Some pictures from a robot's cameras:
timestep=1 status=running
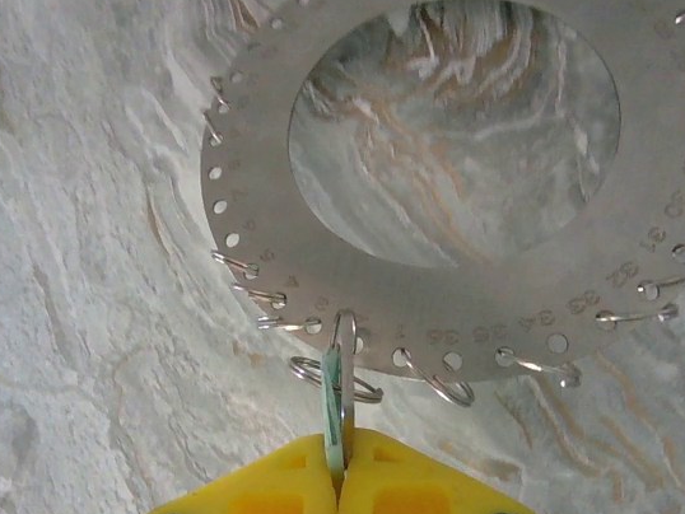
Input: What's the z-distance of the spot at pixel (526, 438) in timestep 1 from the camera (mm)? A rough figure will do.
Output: 140
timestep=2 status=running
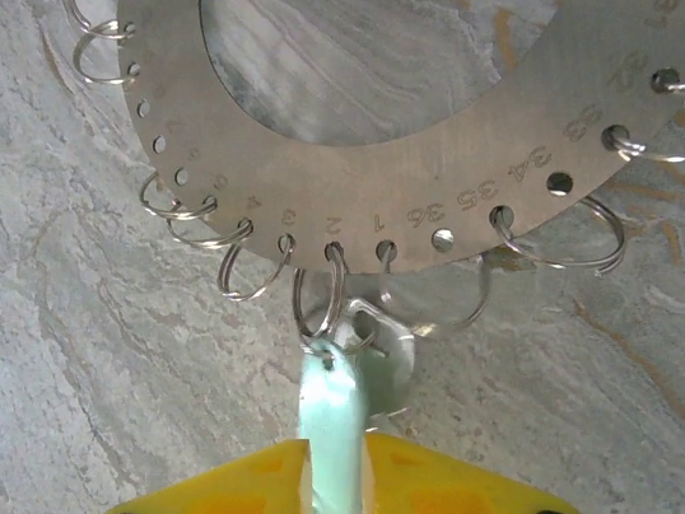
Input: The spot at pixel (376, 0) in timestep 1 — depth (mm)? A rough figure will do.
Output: 161
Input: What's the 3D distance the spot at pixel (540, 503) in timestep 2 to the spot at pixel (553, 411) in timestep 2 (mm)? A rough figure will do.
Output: 38
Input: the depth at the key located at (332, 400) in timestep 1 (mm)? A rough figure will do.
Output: 79
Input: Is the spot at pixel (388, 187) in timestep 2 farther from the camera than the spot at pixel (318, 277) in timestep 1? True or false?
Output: False
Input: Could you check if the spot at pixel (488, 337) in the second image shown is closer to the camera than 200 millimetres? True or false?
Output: True
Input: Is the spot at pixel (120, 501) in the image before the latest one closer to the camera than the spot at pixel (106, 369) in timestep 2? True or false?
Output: False
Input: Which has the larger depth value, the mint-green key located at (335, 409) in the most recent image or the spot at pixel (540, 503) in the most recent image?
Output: mint-green key located at (335, 409) in the most recent image
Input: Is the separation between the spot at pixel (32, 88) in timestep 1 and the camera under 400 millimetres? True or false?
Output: True
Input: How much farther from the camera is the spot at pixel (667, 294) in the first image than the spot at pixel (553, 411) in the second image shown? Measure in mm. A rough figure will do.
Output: 32
